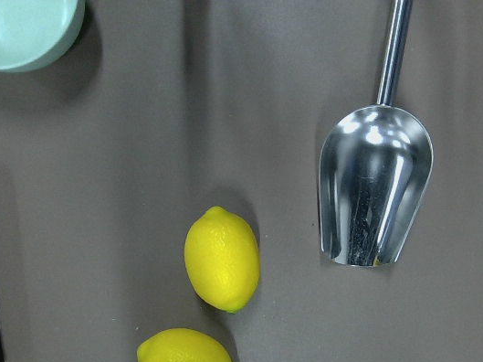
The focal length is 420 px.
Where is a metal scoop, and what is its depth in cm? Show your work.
Pixel: (377, 154)
Edge pixels: (332, 129), (428, 136)
Apparent size = √((428 − 332)² + (136 − 129)²) = 96 px
True size ≈ 8.2 cm
Distance = focal length × true size / apparent size = 420 × 8.2 / 96 = 35.9 cm
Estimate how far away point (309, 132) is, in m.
0.40
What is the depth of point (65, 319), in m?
0.41
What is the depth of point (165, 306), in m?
0.41
